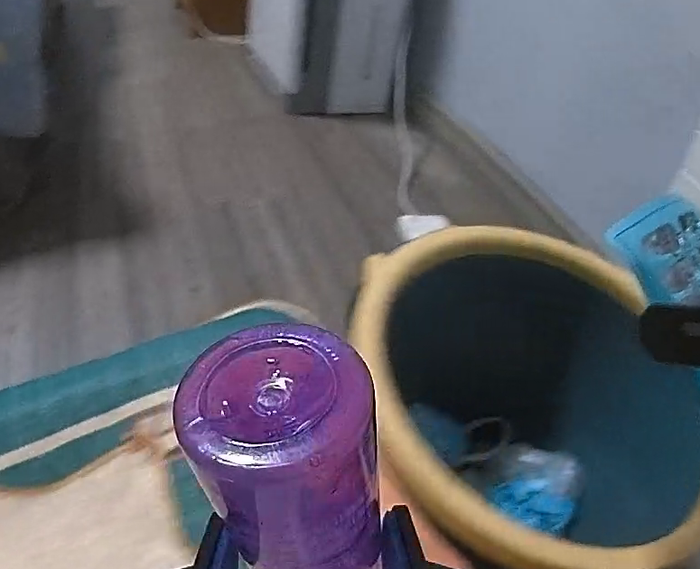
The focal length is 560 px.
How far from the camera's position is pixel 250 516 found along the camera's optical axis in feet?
0.279

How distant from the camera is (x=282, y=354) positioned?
0.300 ft

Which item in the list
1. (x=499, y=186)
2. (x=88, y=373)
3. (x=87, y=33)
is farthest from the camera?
(x=87, y=33)

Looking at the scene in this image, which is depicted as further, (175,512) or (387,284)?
(387,284)

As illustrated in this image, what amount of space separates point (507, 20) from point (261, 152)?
49.8cm

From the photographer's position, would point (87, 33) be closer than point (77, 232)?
No

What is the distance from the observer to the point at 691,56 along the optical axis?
55.1 centimetres

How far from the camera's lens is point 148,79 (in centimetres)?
123.9

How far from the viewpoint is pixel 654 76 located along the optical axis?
0.616 meters

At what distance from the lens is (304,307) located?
0.691m

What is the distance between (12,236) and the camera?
73.0 cm

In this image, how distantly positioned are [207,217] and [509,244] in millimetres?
538

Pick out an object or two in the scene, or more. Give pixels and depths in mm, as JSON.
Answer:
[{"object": "bin", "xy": [539, 553], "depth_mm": 210}]

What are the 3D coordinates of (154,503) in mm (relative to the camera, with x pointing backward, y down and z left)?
(-228, 98, 89)

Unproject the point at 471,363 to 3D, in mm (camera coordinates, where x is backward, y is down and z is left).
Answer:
(-446, 63, -100)

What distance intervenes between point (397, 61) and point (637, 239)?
1.043m

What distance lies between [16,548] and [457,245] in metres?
0.320

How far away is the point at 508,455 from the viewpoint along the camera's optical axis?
0.447 m
